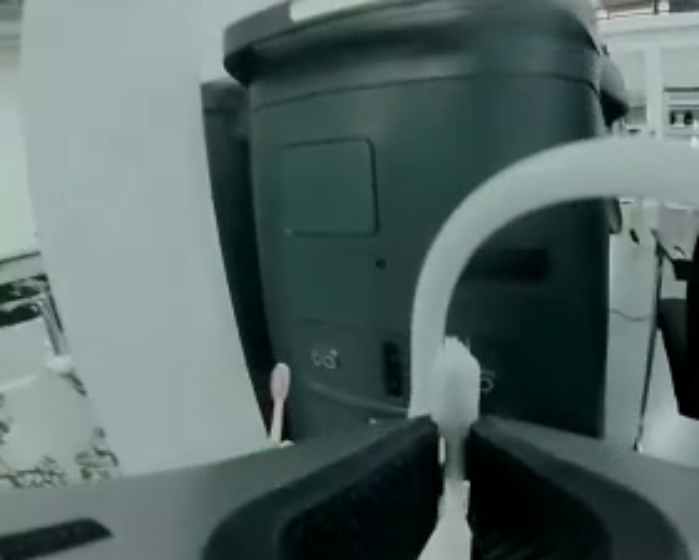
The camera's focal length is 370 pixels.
**closer to camera: the faucet at (665, 187) or pixel (337, 352)?**
The faucet at (665, 187)

**How far off is pixel (317, 302) from whoever took this picture?**
About 564mm

**What depth would a depth sensor at the camera report for pixel (583, 374)?**
About 424mm

**What's the camera depth reading for pixel (389, 3)?**
About 323mm

**What's the depth to pixel (536, 446)?**
About 81mm

**I want the one farther from the camera, pixel (399, 46) or pixel (247, 416).**
Pixel (247, 416)

**Checking: how far is pixel (337, 352) from the faucet at (665, 187)?**
About 521mm

